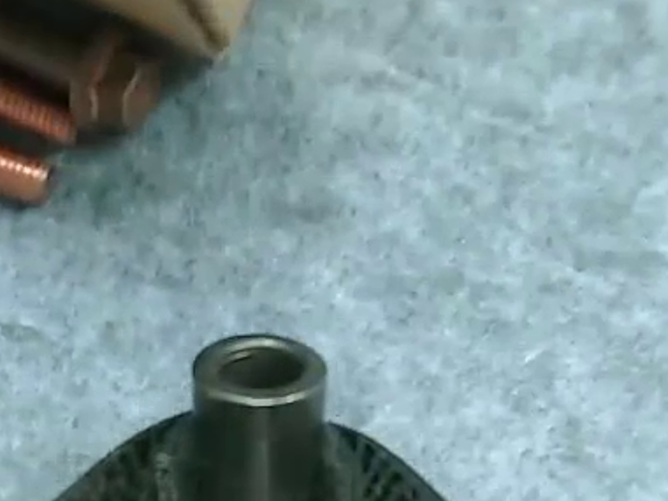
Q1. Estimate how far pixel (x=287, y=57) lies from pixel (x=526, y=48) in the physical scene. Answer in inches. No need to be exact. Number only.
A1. 2

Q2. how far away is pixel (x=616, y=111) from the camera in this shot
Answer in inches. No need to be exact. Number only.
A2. 6

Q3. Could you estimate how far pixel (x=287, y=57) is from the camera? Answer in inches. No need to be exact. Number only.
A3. 6

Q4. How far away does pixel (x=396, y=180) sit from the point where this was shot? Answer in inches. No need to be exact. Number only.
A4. 6

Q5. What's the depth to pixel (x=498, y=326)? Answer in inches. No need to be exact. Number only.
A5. 6

